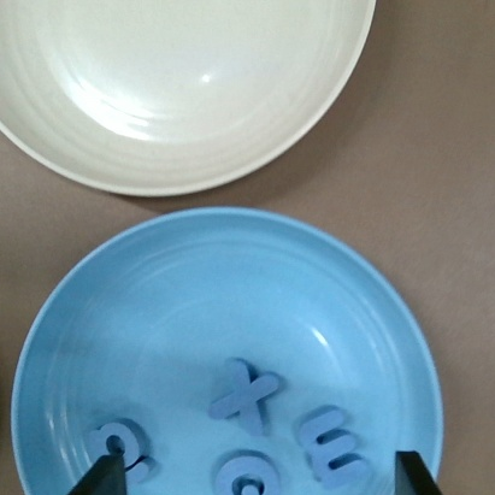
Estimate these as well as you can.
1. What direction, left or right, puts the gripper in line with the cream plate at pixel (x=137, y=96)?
left
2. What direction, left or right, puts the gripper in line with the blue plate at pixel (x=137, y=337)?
left
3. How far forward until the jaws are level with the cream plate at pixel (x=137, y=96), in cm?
7.8 centimeters
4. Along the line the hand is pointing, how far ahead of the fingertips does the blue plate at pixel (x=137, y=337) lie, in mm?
67 millimeters
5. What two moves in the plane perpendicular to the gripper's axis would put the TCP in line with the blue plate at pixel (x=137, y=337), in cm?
left by 6.3 centimeters, up by 2.9 centimeters
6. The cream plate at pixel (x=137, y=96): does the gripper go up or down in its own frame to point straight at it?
up
